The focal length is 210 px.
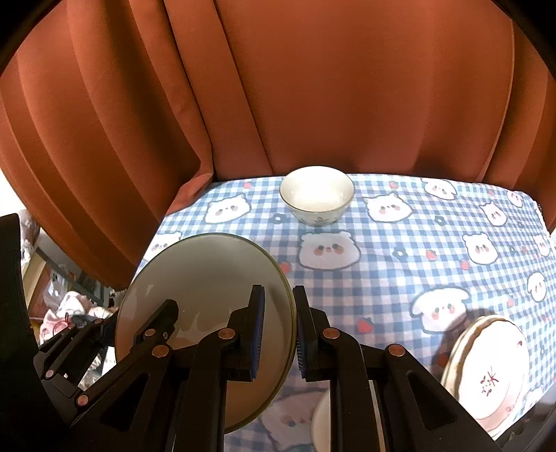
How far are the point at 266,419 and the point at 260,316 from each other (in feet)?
0.710

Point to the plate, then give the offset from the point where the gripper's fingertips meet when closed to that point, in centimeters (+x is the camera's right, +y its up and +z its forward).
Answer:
(201,278), offset (-5.4, 0.8, 1.4)

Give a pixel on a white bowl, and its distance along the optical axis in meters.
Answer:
(316, 194), 0.388 meters

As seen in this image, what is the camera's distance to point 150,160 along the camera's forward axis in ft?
1.441

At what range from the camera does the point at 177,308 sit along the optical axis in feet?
0.456

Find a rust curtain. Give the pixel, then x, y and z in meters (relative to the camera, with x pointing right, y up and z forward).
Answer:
[312,87], at (0.065, 0.271, 0.310)

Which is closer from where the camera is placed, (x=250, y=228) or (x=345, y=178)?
(x=345, y=178)

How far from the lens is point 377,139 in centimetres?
38.3

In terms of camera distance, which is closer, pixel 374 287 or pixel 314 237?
pixel 374 287

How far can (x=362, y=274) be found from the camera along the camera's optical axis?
12.09 inches

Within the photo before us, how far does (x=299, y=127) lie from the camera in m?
0.385

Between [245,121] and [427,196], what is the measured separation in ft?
1.387

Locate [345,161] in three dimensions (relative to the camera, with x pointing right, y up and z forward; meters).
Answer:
(0.157, 0.172, 0.443)

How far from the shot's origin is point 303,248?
35.2 cm

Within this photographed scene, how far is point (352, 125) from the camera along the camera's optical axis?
367 mm

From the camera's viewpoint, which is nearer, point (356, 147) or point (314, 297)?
point (314, 297)

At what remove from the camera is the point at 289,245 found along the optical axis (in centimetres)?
36.0

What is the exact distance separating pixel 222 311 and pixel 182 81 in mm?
375

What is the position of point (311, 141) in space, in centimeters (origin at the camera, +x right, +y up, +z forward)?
(7.4, 20.3, 41.1)

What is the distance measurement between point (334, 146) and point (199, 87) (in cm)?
29.6
